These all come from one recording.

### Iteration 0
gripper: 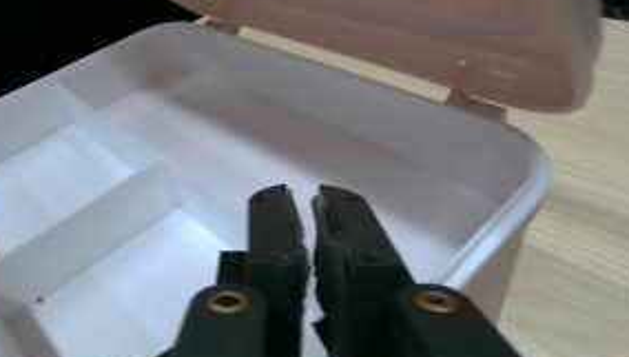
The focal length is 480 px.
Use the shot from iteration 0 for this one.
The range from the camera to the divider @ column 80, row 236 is 18.0 centimetres.

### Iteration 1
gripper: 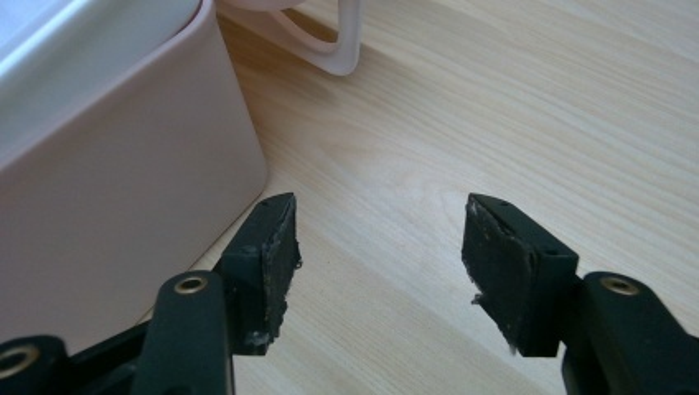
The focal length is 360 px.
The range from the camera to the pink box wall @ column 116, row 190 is 12.8 centimetres.
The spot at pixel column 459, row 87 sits 27.2 centimetres from the camera.

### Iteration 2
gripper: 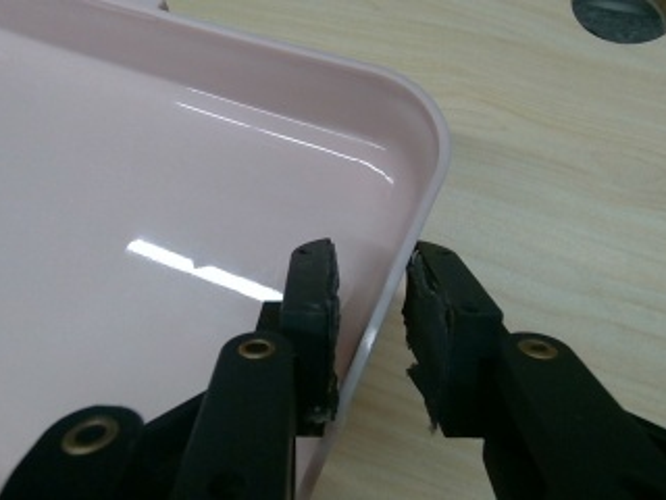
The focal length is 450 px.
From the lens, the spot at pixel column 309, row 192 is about 17.9 centimetres away.
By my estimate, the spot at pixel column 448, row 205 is 20.4 centimetres from the camera.
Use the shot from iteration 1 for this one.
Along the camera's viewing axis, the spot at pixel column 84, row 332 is 15.8 centimetres out.
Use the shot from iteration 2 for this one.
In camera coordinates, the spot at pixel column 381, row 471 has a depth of 17.8 centimetres.
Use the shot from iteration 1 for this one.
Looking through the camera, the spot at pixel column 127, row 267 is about 15.8 centimetres away.
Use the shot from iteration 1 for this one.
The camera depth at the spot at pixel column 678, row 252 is 21.4 centimetres.
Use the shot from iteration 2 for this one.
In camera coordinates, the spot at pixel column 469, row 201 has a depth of 20.3 centimetres.
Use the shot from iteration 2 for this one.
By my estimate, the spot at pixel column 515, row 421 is 6.3 centimetres from the camera.
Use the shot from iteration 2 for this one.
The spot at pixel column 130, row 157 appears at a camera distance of 19.5 centimetres.
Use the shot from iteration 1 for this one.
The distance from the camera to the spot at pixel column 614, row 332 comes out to 5.5 centimetres.
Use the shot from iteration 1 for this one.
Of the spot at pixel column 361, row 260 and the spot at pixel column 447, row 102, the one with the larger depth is the spot at pixel column 447, row 102.
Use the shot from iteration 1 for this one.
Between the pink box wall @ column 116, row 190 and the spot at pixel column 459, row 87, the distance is 23.5 centimetres.
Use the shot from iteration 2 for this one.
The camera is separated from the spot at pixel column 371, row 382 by 18.8 centimetres.
